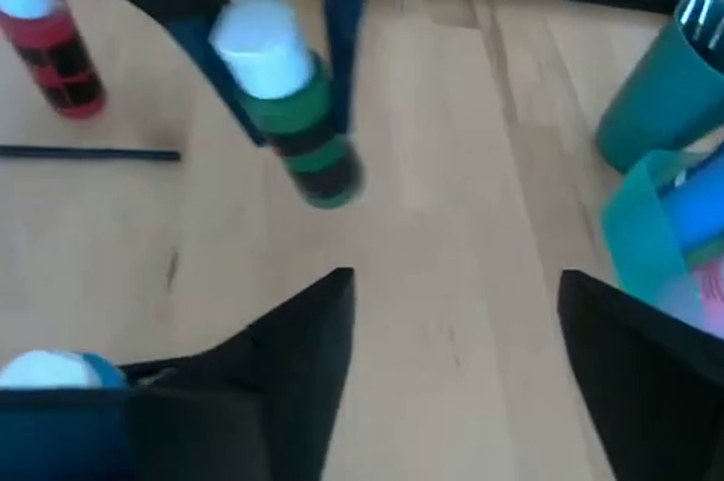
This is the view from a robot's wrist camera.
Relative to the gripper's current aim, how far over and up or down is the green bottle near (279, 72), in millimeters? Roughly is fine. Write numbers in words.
fifty-five millimetres to the left, forty-one millimetres up
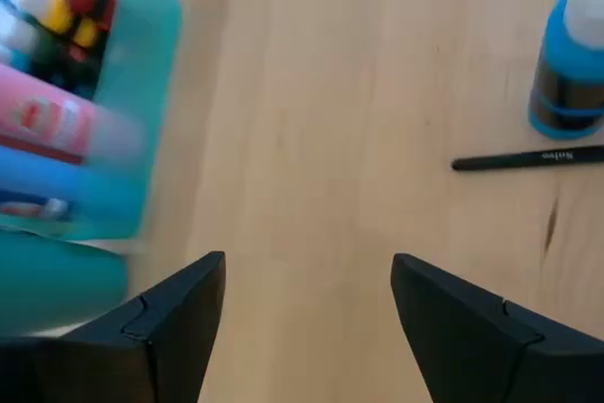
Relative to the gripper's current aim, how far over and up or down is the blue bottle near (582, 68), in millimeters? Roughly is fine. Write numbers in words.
ninety-four millimetres to the right, fifty-seven millimetres up
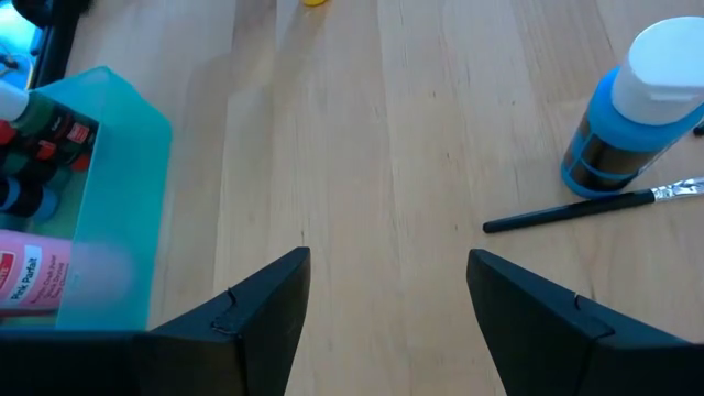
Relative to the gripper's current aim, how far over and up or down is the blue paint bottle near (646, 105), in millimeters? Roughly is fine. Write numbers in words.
eighty-five millimetres to the right, forty-six millimetres up
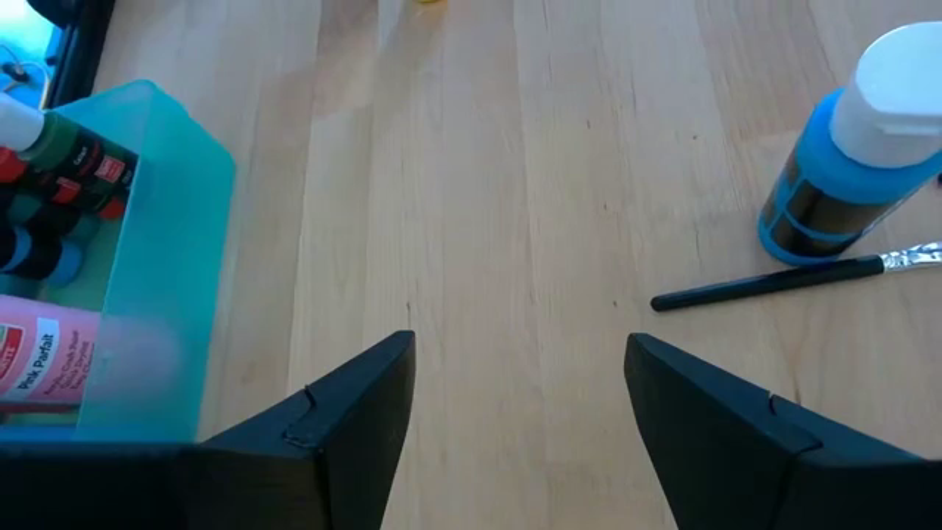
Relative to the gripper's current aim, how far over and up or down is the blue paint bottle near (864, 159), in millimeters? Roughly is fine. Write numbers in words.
ninety millimetres to the right, forty-one millimetres up
